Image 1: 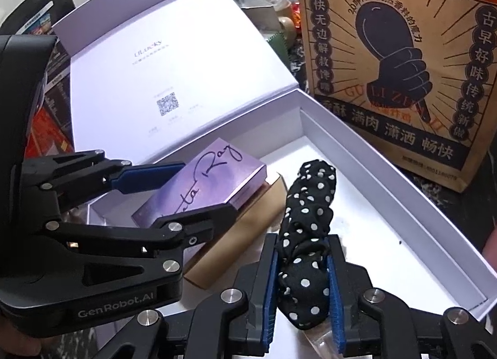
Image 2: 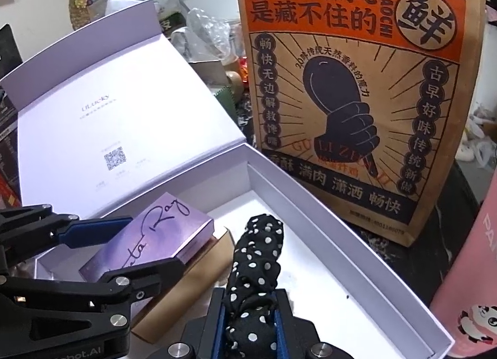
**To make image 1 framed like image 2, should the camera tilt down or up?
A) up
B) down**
A) up

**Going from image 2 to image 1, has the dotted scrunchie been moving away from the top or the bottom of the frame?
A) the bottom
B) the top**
A) the bottom

